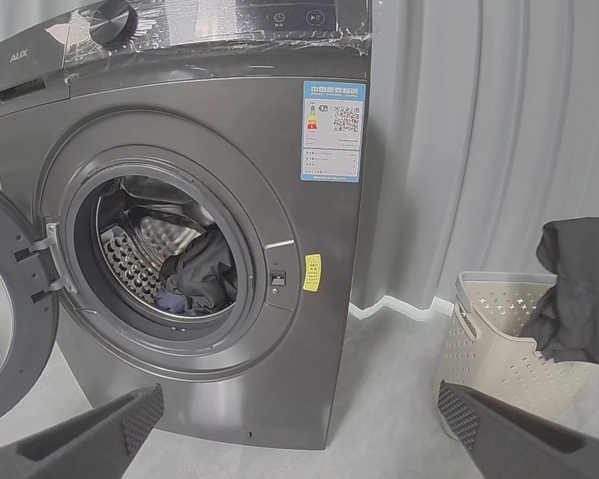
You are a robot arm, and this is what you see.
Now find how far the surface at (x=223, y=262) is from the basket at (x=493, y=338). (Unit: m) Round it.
Looks like 0.55 meters.

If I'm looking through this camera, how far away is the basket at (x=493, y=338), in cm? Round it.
It's 46 centimeters away.

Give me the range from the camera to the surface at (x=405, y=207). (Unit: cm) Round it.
99 centimeters from the camera.

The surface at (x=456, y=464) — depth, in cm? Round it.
I'd say 52 centimeters.

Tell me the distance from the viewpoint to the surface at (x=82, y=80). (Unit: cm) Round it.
Close to 29 centimeters.

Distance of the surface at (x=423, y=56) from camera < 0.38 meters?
No.

